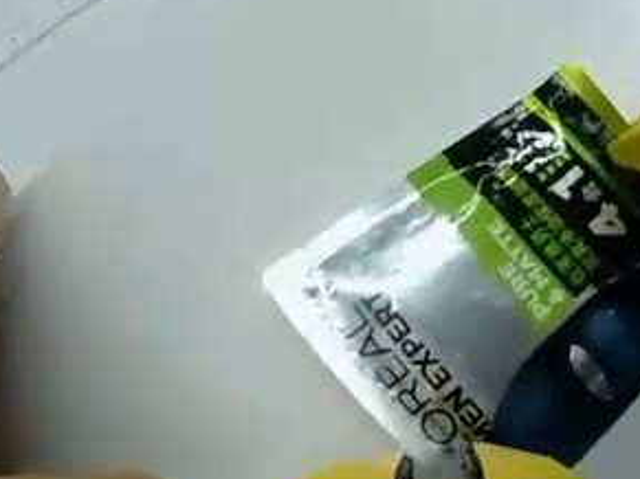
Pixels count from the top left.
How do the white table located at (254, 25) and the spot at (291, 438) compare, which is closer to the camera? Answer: The spot at (291, 438) is closer.
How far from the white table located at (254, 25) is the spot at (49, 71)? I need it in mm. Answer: Looks like 130 mm.
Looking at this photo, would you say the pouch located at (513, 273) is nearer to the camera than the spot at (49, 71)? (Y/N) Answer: Y.
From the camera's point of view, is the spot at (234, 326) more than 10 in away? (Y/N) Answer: N.
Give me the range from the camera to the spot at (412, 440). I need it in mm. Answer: I'd estimate 137 mm.
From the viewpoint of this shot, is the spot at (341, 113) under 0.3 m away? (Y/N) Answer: Y.
